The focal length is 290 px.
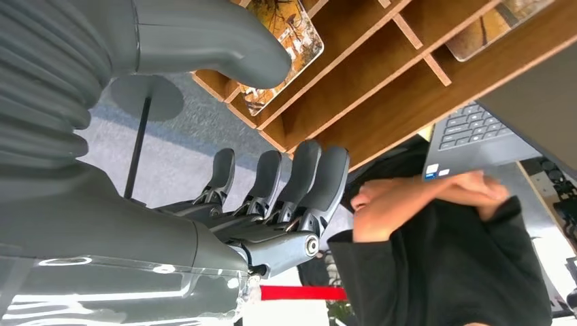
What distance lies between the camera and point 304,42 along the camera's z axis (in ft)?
0.40

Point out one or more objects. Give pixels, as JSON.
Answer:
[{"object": "yellow-brown patterned card", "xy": [288, 34]}]
